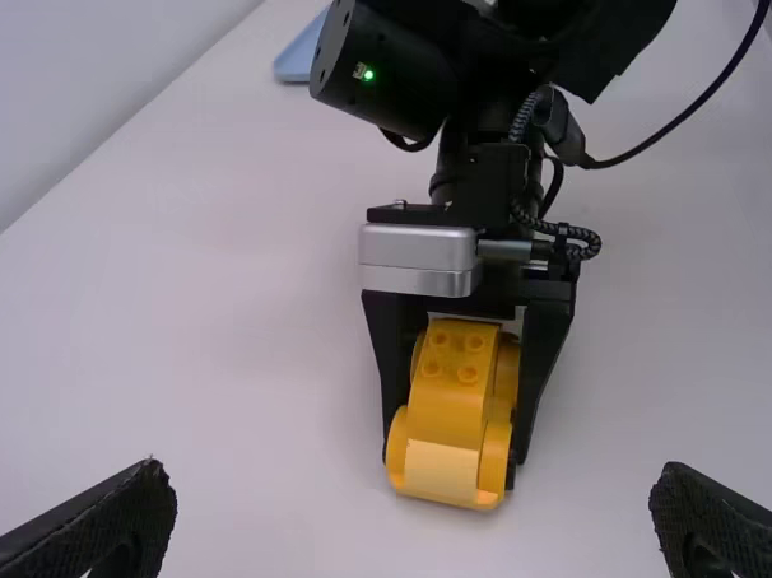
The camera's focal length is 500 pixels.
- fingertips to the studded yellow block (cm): 13
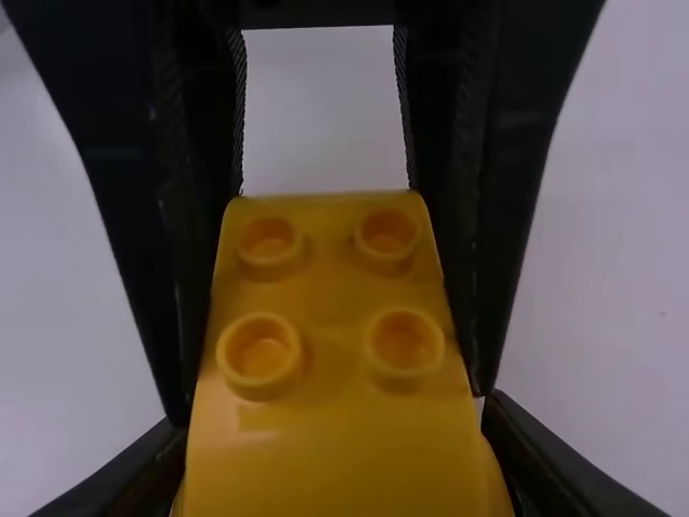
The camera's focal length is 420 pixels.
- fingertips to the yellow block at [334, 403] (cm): 5
